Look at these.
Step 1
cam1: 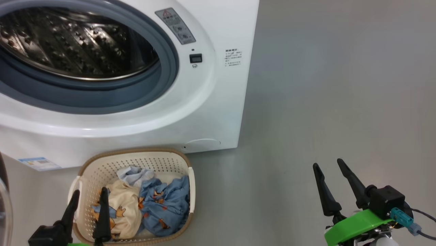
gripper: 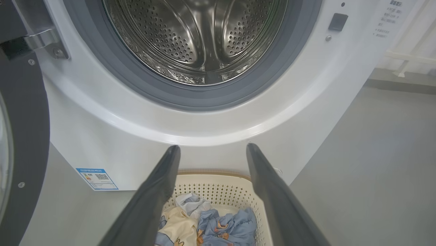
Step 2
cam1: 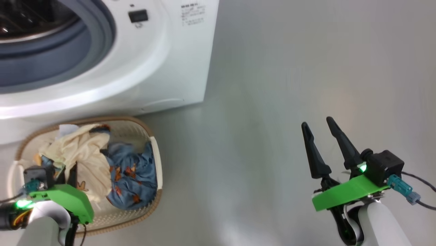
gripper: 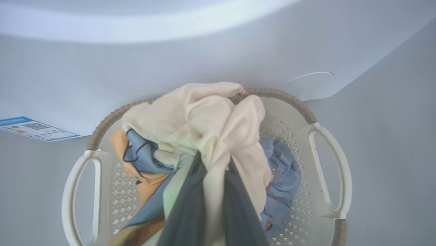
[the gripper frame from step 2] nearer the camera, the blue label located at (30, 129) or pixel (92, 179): the blue label located at (30, 129)
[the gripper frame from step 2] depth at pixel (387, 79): 376 mm
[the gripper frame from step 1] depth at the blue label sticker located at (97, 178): 408 mm
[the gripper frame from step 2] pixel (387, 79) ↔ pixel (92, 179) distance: 681 mm
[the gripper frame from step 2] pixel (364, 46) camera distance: 197 mm
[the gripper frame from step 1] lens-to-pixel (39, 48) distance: 208 mm
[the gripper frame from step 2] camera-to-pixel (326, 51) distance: 193 mm
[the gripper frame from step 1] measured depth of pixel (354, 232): 435 mm
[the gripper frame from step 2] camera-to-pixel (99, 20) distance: 120 mm
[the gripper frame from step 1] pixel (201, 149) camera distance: 360 mm
